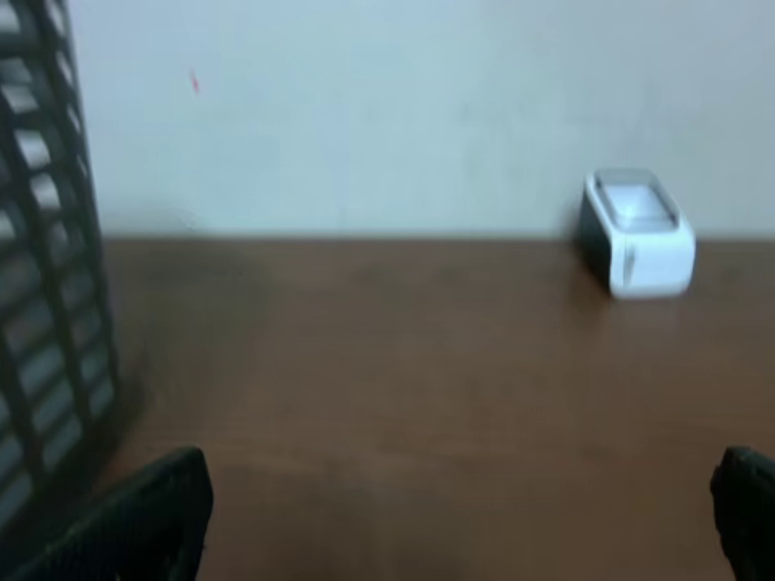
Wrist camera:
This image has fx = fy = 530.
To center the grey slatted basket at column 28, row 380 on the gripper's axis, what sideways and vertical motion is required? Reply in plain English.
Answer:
Move the gripper 19.0 cm left and 6.4 cm down.
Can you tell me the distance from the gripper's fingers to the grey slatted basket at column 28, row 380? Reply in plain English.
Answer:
Something like 23.3 cm.
